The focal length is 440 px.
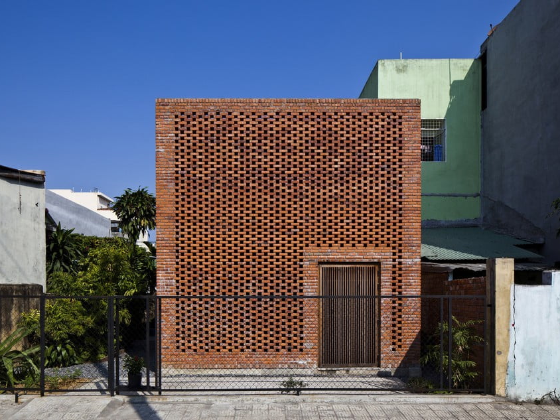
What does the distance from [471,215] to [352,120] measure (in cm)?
1252

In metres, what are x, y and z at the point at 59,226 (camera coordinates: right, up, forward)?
(-8.80, -0.66, 17.34)

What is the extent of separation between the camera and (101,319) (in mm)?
12034

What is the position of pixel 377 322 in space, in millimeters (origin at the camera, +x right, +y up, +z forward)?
(2265, -2616, 10355)

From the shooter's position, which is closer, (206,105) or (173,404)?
(173,404)

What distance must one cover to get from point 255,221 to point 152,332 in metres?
7.03

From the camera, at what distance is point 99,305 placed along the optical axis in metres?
12.0

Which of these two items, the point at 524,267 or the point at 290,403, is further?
the point at 524,267

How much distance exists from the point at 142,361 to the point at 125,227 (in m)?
18.1

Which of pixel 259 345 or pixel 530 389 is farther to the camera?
pixel 259 345

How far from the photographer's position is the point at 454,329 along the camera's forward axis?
9085mm

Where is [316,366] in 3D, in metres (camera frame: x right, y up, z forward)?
(0.84, -3.60, 10.15)

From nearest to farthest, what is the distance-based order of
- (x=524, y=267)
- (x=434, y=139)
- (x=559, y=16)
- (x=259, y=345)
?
(x=259, y=345) → (x=524, y=267) → (x=559, y=16) → (x=434, y=139)

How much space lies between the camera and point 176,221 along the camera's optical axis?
33.6ft

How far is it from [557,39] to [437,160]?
6.66 metres

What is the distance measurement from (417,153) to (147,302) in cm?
691

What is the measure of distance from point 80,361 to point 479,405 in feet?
31.4

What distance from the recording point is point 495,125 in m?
19.5

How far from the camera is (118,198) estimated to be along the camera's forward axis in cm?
2609

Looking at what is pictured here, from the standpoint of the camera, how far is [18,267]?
13.2 metres

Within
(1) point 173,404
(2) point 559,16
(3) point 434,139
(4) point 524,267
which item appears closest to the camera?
(1) point 173,404

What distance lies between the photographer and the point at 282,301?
1024cm

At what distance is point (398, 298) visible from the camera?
34.1ft
